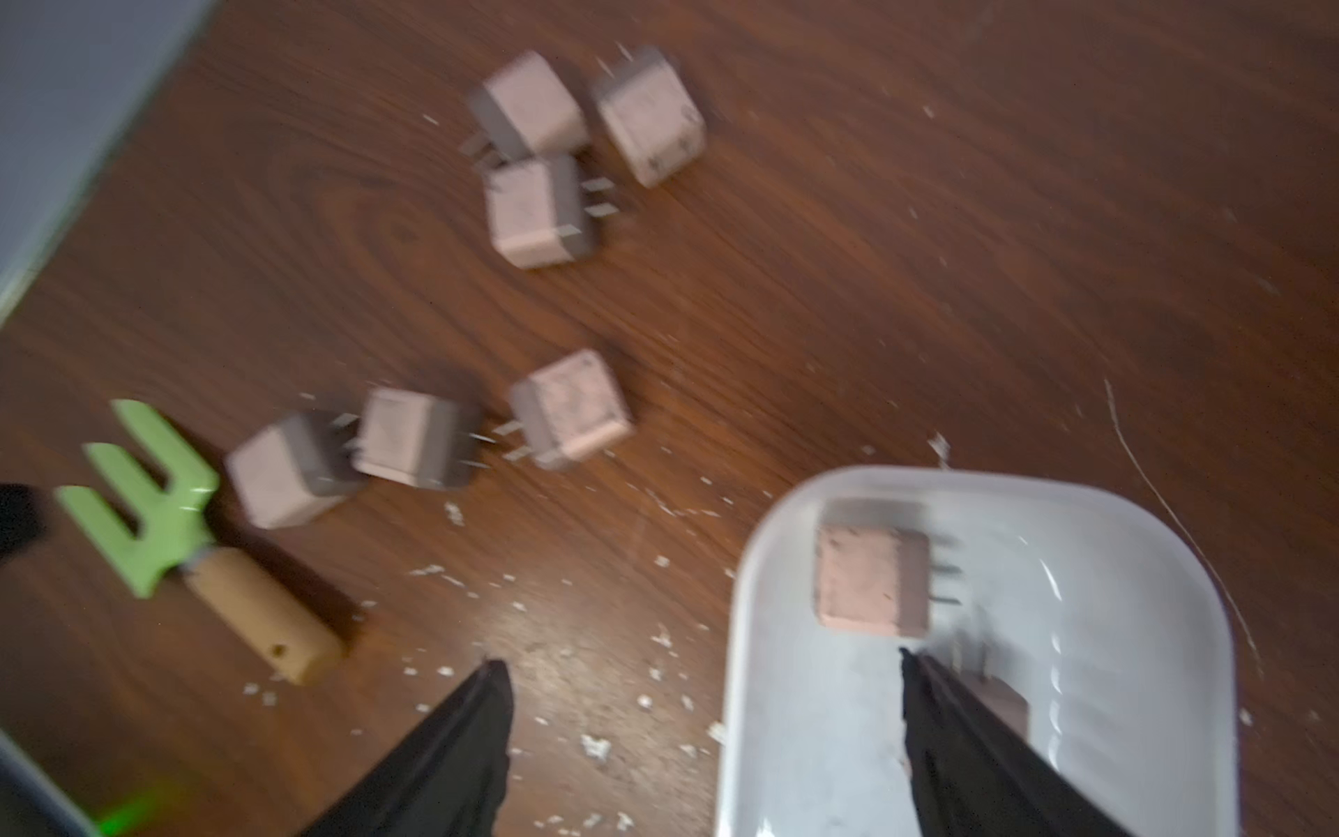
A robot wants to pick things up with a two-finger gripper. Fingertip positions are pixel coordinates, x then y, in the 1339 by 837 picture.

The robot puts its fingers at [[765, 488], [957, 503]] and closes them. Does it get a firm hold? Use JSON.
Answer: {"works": false, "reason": "slips"}

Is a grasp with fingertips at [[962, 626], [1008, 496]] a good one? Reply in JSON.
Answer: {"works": false, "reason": "misses"}

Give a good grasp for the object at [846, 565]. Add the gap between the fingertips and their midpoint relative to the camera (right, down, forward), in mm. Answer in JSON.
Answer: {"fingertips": [[783, 566], [940, 578]], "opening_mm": 70, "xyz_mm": [84, 65, 217]}

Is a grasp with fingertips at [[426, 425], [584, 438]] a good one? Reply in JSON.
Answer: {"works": false, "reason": "finger_hits_object"}

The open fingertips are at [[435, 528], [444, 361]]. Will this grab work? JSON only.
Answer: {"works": true}

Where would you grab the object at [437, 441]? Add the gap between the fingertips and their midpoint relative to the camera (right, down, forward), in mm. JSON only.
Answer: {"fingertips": [[356, 432], [508, 456]], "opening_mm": 86, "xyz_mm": [-130, 11, 244]}

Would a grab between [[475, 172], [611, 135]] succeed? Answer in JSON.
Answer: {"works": false, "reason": "blocked"}

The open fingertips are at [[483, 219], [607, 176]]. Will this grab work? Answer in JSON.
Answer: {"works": true}

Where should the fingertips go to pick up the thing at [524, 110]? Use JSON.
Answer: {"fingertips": [[478, 202], [620, 189]]}

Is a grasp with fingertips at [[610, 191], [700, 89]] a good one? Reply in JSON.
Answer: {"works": true}

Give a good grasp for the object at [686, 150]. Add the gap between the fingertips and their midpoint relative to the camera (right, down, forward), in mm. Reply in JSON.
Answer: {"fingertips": [[600, 170], [697, 95]], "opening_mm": 64, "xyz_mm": [-16, -144, 252]}

